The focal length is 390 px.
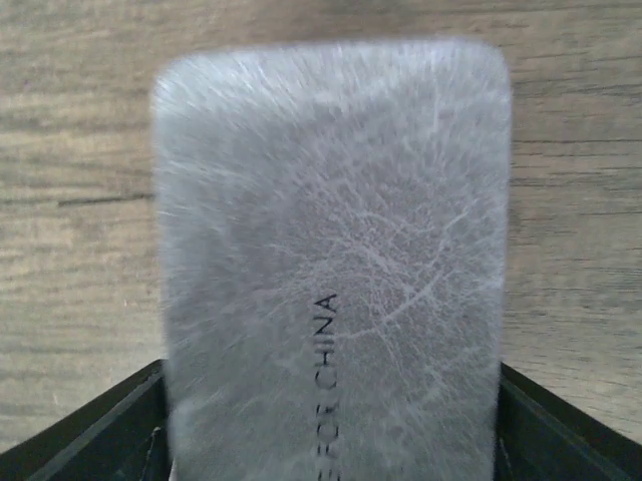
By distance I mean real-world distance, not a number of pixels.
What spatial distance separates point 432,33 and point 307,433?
110 millimetres

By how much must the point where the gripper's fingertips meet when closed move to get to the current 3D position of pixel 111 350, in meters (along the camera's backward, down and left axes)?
(-0.043, 0.005, 0.075)

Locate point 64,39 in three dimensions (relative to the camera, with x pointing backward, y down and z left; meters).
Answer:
(-0.129, -0.067, 0.084)

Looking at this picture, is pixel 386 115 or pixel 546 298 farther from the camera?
pixel 546 298

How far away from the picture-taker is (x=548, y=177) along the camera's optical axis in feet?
0.368

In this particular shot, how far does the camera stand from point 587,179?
111mm

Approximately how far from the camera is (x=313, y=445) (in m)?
0.076

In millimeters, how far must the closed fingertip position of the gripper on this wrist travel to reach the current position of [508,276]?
64

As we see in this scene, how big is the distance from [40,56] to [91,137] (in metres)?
0.032

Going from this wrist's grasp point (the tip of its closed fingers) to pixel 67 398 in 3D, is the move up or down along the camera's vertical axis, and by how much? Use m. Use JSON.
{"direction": "down", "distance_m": 0.024}

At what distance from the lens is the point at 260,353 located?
0.246 ft

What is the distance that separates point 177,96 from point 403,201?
46 millimetres

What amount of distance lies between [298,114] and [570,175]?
0.283 ft

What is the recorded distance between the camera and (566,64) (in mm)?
109

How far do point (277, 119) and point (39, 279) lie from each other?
0.120 meters

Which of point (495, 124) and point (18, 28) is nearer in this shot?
point (495, 124)

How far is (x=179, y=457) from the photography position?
0.077 meters

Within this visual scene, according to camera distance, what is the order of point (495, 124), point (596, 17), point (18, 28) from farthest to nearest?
point (18, 28) → point (596, 17) → point (495, 124)

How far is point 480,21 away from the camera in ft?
0.363

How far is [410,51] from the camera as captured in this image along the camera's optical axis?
6.9 centimetres

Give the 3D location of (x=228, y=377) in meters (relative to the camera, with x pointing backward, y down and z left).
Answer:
(-0.076, 0.027, 0.018)

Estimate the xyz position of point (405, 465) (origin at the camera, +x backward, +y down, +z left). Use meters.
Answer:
(-0.075, 0.044, -0.017)

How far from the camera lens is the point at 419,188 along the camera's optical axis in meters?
0.071

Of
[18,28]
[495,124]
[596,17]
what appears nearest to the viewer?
[495,124]

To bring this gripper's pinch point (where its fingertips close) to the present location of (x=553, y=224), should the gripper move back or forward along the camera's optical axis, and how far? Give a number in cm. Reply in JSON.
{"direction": "forward", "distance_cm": 1.8}

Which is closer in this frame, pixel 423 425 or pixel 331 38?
pixel 423 425

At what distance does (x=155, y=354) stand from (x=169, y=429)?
0.063 m
